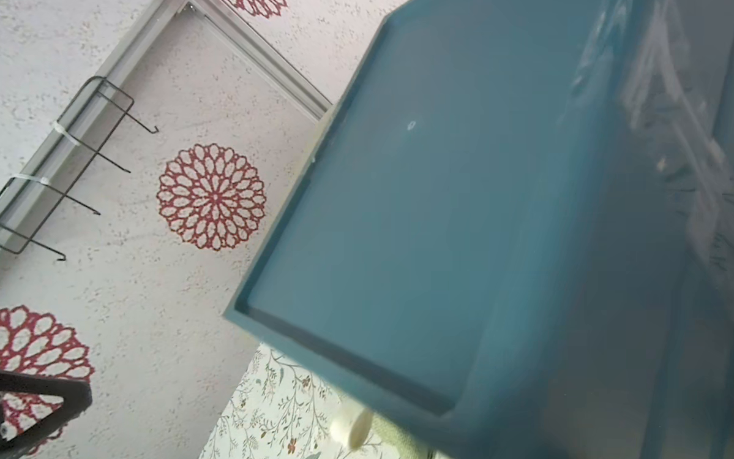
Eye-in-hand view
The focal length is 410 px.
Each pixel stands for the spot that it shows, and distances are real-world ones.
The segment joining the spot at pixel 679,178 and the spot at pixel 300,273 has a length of 15 centimeters.
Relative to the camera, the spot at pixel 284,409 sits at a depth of 57 centimeters.
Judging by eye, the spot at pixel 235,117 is 78 centimeters from the camera.
